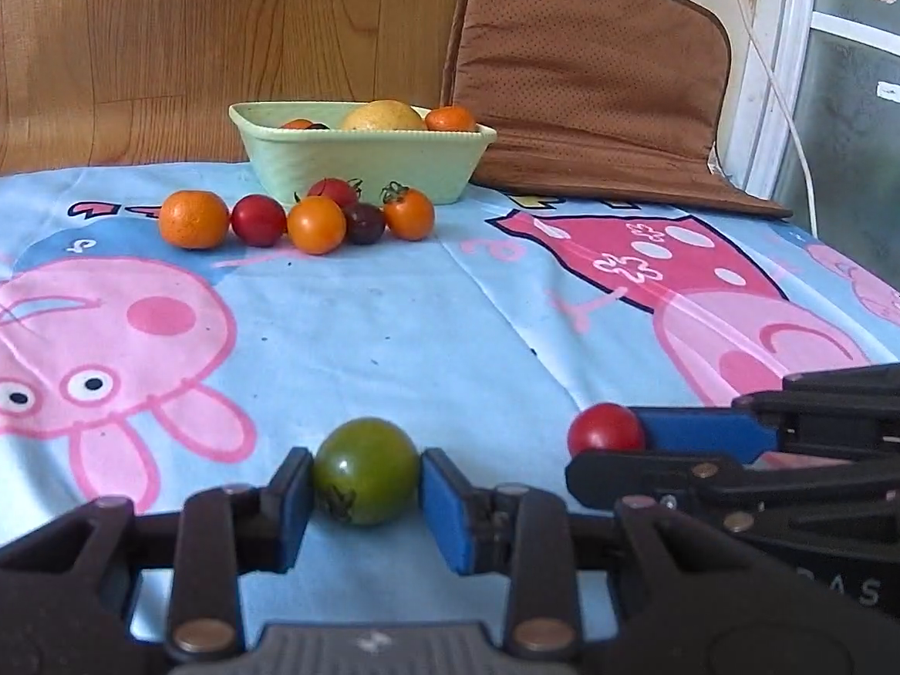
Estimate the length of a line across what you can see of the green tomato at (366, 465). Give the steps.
Physical size ≈ 2.8 cm
Edges: (366, 417), (366, 525)
Size in the image = 525 - 417 = 108 px
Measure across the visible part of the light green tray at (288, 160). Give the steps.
Physical size ≈ 15.9 cm
Edges: (247, 153), (482, 153)
Size in the image = 482 - 247 = 235 px
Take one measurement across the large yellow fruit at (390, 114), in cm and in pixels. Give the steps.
Physical size ≈ 4.8 cm
Edges: (348, 114), (419, 114)
Size in the image = 419 - 348 = 71 px
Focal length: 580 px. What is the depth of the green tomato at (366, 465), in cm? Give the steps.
Distance = focal length · physical size / size in the image = 580 · 2.8 / 108 = 15.0 cm
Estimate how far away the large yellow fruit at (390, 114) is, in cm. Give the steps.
Distance = focal length · physical size / size in the image = 580 · 4.8 / 71 = 39.2 cm
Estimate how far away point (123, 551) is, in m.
0.082
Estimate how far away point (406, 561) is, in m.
0.146
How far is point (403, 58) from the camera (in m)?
0.515
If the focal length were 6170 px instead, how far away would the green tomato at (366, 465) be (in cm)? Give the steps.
Distance = focal length · physical size / size in the image = 6170 · 2.8 / 108 = 160.0 cm
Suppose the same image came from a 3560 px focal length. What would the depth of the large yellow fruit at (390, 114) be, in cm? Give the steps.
Distance = focal length · physical size / size in the image = 3560 · 4.8 / 71 = 240.7 cm
